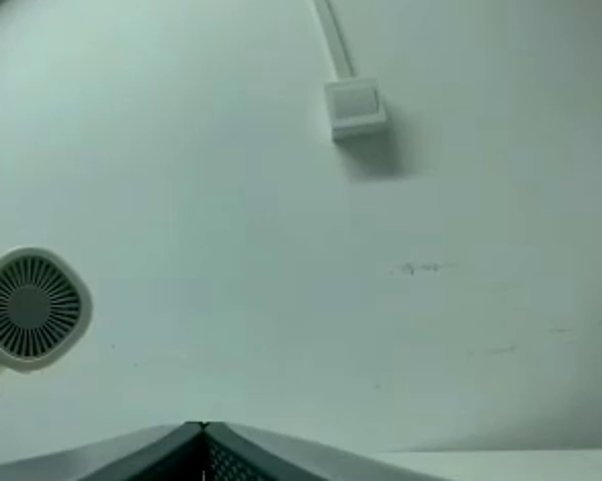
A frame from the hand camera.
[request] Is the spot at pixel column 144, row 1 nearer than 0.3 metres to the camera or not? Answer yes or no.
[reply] No.
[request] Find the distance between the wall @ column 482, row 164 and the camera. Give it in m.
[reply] 0.500 metres.
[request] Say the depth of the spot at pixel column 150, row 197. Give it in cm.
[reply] 53.3 centimetres.
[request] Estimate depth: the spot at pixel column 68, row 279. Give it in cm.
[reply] 13.9 centimetres.
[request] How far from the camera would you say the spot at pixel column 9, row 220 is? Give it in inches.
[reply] 21.9 inches.
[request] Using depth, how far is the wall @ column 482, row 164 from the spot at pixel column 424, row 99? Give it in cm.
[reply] 13.9 centimetres.
